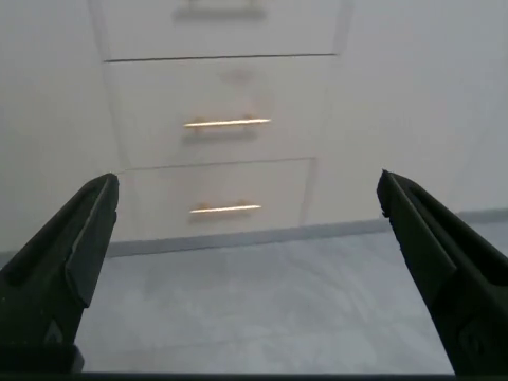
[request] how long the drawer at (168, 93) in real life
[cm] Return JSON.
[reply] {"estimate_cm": 41.0}
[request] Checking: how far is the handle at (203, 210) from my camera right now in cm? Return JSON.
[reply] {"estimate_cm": 81.5}
